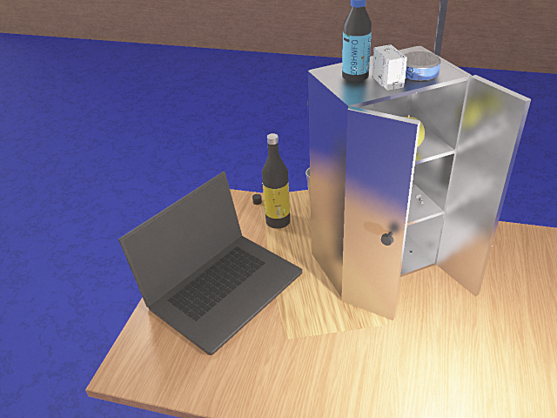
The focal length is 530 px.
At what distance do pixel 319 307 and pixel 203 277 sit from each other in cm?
33.1

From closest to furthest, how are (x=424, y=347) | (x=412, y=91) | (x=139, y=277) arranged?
(x=412, y=91) → (x=424, y=347) → (x=139, y=277)

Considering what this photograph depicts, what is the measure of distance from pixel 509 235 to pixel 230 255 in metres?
0.81

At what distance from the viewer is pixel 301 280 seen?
143.5 cm

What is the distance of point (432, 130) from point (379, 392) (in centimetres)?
62.6

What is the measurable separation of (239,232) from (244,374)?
0.47 metres

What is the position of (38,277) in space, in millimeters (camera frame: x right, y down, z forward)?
(-1208, 344, 2665)

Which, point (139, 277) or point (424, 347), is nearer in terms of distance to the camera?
point (424, 347)

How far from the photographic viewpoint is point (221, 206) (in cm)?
148.6

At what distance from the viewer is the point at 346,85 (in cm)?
110.7

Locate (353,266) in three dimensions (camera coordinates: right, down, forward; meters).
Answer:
(0.181, 0.139, 1.272)

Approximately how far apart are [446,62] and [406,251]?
547 mm

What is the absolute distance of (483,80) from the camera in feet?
3.58

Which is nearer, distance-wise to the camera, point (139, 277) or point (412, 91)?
point (412, 91)

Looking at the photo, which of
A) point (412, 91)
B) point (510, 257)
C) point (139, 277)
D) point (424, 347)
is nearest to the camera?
point (412, 91)

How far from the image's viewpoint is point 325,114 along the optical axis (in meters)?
1.15

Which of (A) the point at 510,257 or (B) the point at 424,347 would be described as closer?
(B) the point at 424,347

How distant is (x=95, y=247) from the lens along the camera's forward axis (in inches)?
111.03

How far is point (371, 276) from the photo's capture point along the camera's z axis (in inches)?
49.59

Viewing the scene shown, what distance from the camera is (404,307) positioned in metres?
1.34

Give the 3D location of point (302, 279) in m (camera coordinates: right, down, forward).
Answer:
(0.065, 0.191, 1.440)

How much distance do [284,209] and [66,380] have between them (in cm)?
128.6

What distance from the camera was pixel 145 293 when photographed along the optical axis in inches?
53.41
